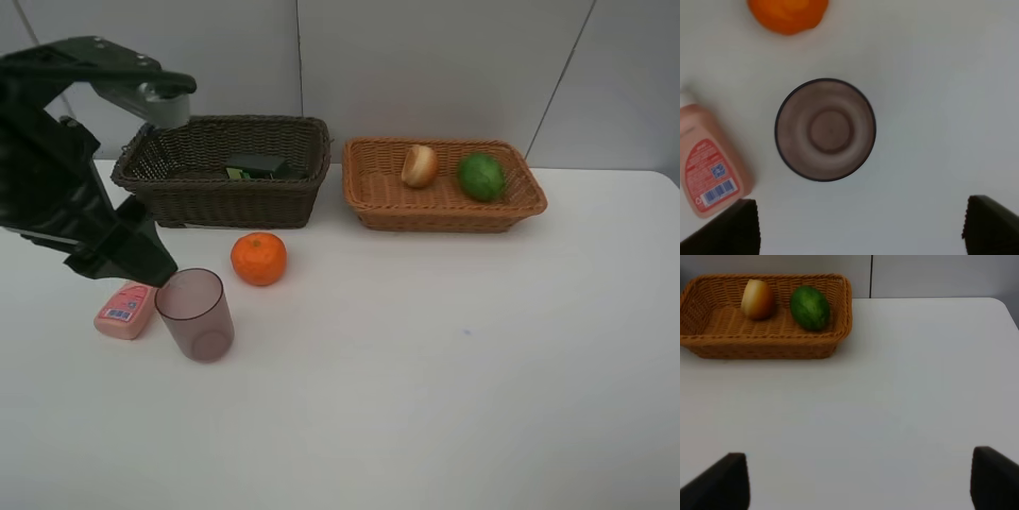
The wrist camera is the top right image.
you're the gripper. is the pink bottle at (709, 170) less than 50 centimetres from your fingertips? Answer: yep
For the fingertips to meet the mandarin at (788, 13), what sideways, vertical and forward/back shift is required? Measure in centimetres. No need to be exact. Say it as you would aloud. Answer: left: five centimetres, up: six centimetres, forward: eighteen centimetres
